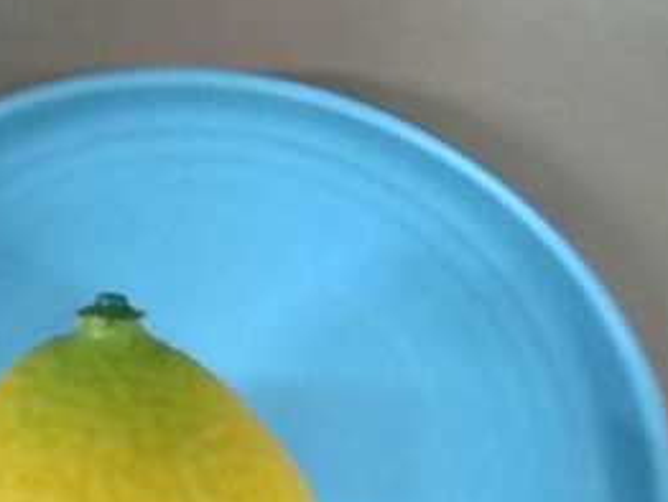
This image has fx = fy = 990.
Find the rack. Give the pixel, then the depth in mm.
Not in frame
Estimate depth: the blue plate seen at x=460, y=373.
Around 207 millimetres
